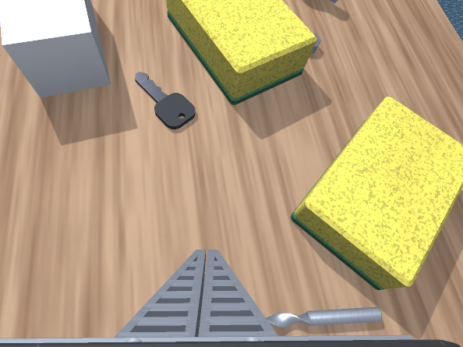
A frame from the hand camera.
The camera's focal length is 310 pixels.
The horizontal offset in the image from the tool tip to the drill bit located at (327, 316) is 5.6 cm right.
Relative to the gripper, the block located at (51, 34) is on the left.
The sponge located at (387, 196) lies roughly 9.0 cm from the fingertips.
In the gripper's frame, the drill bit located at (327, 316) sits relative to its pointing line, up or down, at 2.5 cm down.
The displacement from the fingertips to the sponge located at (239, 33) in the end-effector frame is 1.7 cm right, 9.2 cm up and 7.8 cm forward.
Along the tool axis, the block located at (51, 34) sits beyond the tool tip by 5.1 cm.
